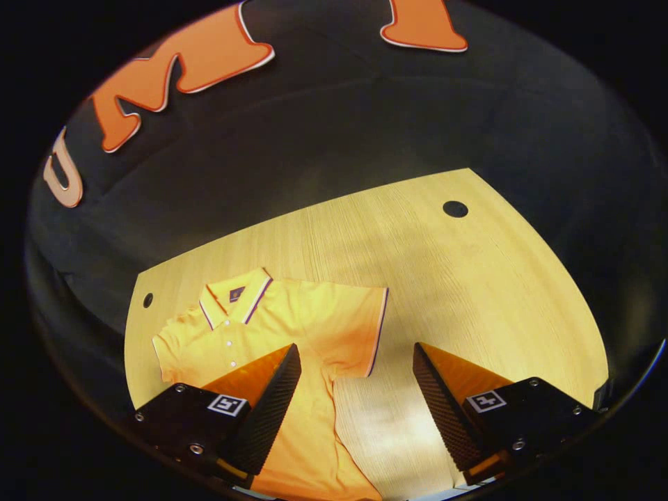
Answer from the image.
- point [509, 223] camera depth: 0.349 m.
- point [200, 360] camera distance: 0.316 m.
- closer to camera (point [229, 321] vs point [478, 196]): Point [229, 321].
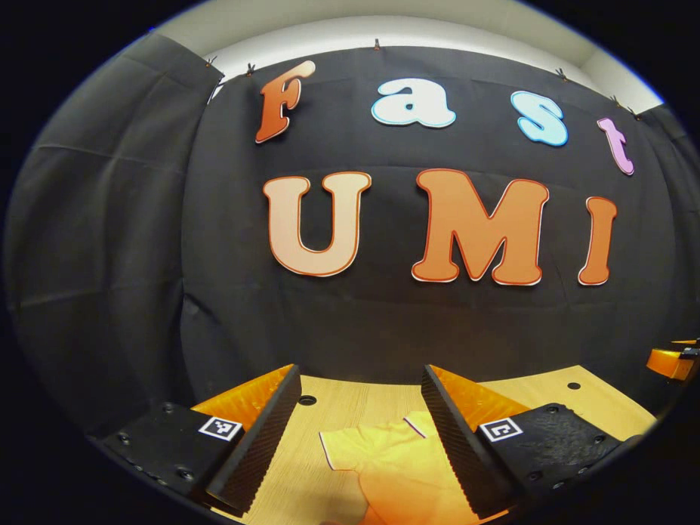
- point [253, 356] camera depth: 0.682 m.
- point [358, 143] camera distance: 0.605 m.
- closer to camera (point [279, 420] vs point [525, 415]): Point [525, 415].
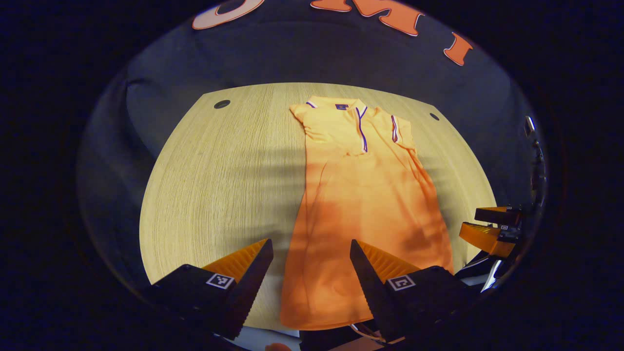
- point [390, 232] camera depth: 0.231 m.
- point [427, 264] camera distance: 0.191 m.
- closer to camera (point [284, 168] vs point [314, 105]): Point [284, 168].
